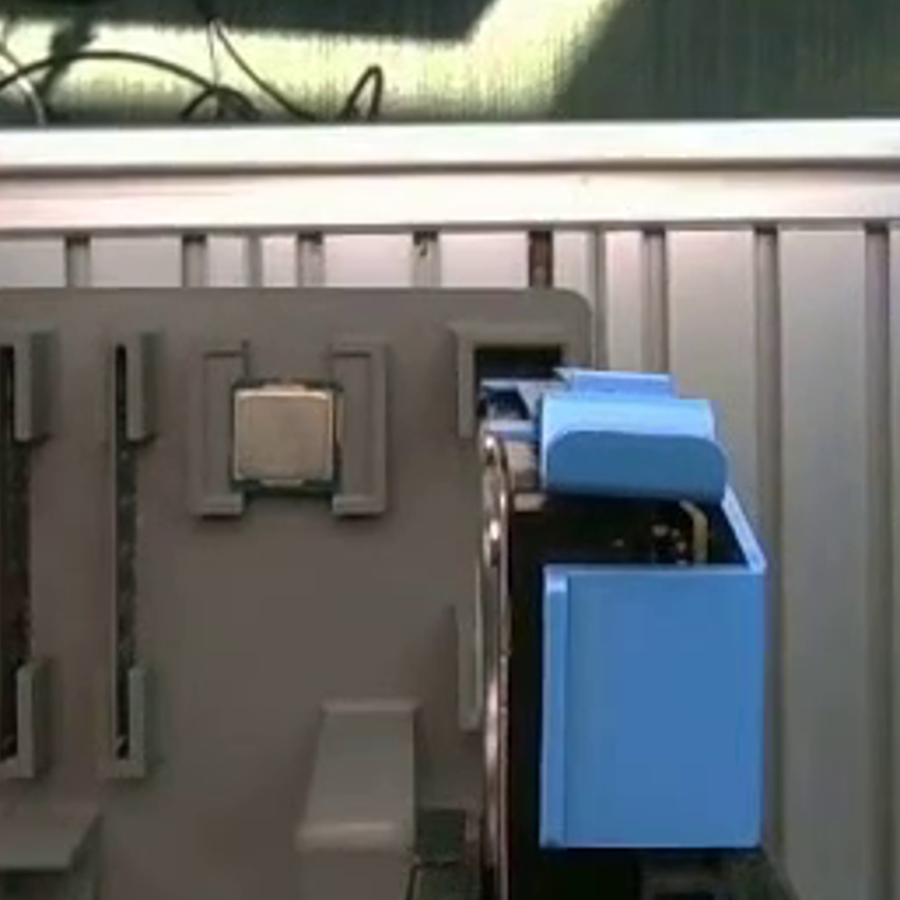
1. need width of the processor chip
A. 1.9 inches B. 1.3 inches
B. 1.3 inches
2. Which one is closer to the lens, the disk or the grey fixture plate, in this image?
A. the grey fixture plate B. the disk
B. the disk
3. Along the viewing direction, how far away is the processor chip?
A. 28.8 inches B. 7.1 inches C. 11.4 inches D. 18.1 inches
D. 18.1 inches
